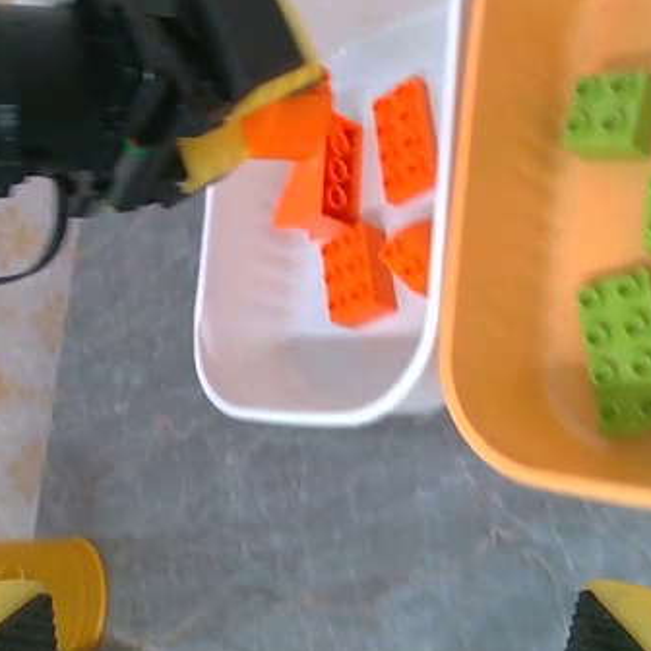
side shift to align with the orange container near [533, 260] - Right 0.097 meters.
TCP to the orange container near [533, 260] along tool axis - 0.239 meters.
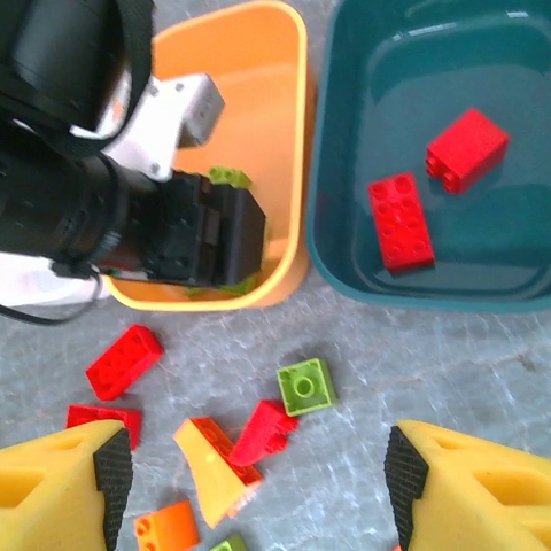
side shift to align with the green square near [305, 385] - Right 0.034 meters.
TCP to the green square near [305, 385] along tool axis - 0.176 meters.
